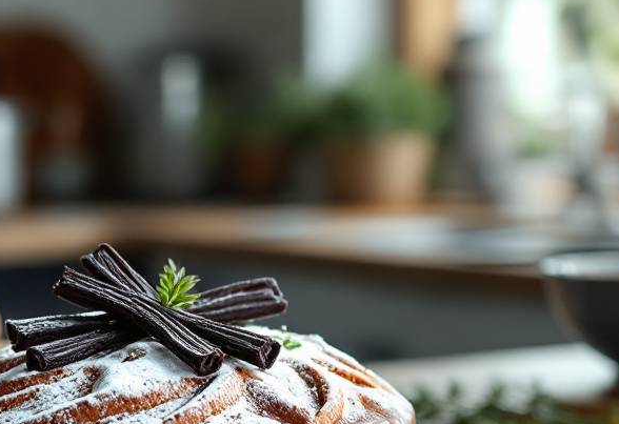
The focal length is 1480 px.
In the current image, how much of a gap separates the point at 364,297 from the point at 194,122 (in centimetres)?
162

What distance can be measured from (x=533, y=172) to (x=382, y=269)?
4.40ft

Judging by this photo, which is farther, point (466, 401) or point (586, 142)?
point (586, 142)

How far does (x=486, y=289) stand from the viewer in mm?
2424

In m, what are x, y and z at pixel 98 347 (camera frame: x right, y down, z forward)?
(-0.12, 0.08, 0.87)

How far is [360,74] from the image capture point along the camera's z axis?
385 cm

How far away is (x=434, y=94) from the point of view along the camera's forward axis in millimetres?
3917

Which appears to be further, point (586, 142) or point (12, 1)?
point (12, 1)

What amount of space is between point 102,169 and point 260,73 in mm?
570

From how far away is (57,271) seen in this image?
10.8 feet

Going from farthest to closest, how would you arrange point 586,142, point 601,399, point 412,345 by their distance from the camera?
1. point 586,142
2. point 412,345
3. point 601,399

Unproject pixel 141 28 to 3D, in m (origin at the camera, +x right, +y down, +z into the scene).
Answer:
(-0.50, -0.55, 4.45)

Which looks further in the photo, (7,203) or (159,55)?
(159,55)

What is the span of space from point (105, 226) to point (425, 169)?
106cm

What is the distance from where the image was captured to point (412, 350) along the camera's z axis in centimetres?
263

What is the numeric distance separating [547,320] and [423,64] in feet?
6.34

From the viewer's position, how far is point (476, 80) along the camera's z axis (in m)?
3.86

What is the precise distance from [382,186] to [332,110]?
0.24 m

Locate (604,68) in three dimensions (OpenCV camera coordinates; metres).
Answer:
(0.75, -0.36, 3.75)

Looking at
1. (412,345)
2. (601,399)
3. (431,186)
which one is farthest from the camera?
(431,186)

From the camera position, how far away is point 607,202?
10.3ft

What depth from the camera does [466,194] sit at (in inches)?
156

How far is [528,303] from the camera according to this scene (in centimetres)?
236
